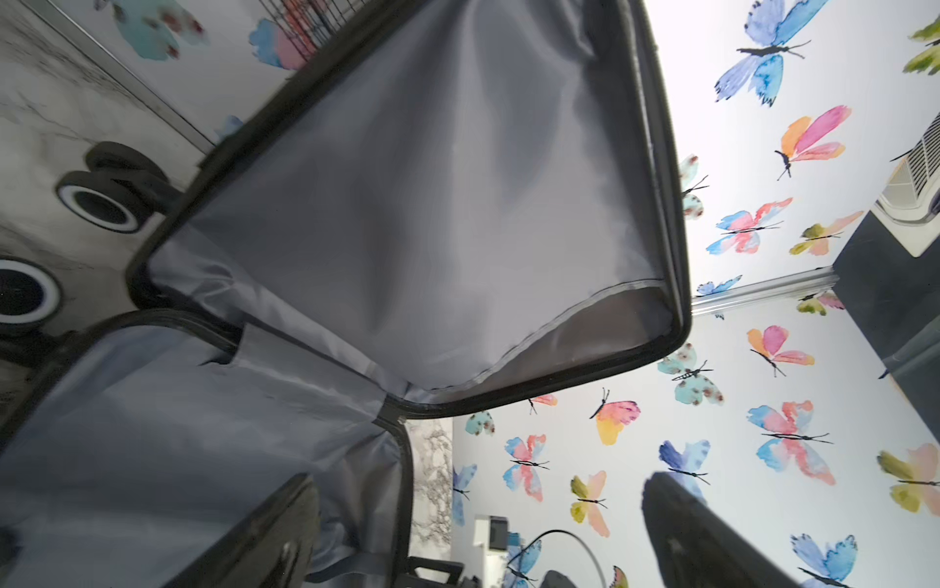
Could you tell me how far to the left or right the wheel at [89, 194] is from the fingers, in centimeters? Left by 30.7 centimeters.
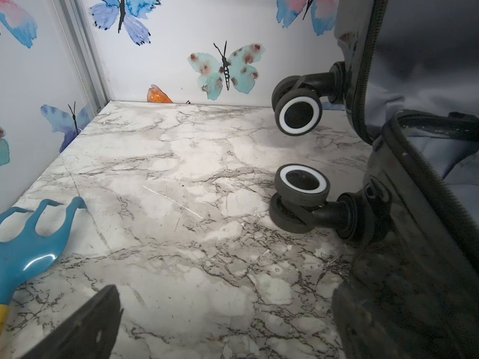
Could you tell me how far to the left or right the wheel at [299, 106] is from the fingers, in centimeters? Right by 8.9 centimeters.
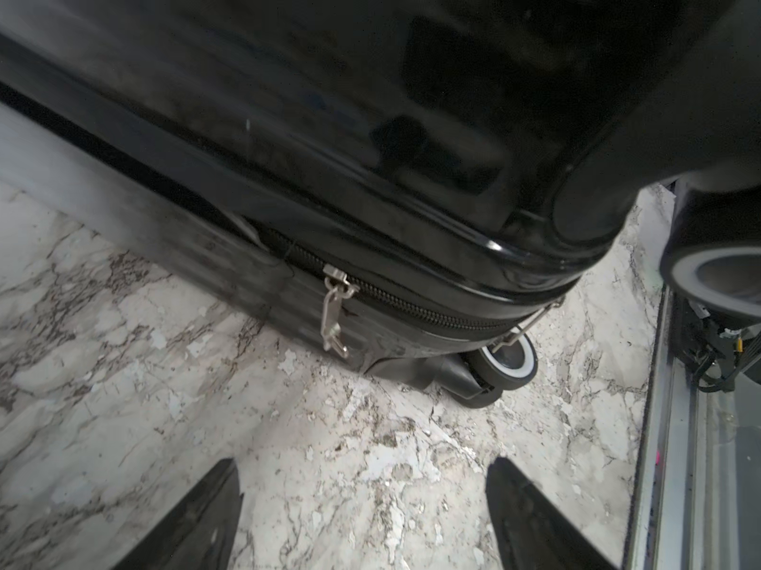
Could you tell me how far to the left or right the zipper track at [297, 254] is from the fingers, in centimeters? Left by 2.2 centimeters.
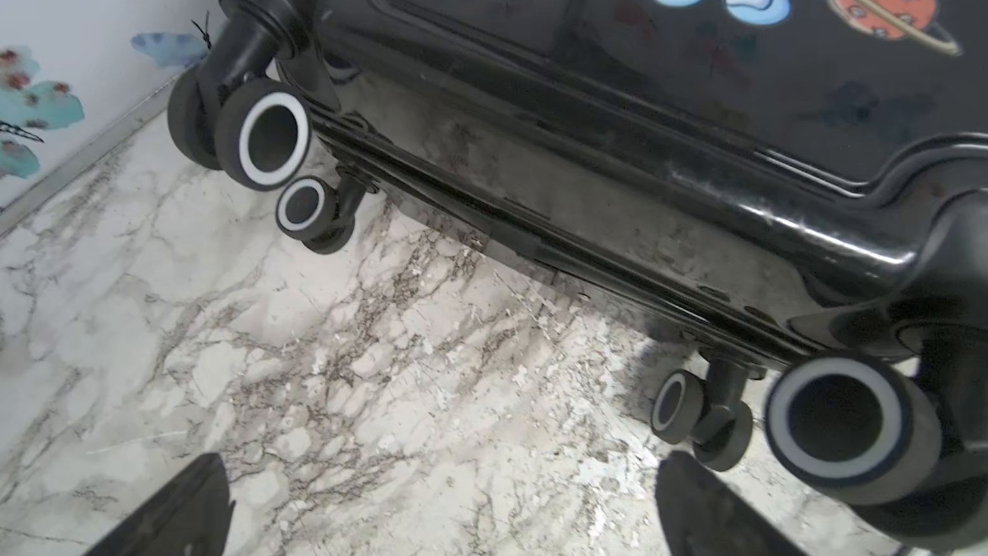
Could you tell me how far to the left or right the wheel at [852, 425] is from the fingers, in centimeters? Right by 16.3 centimeters.
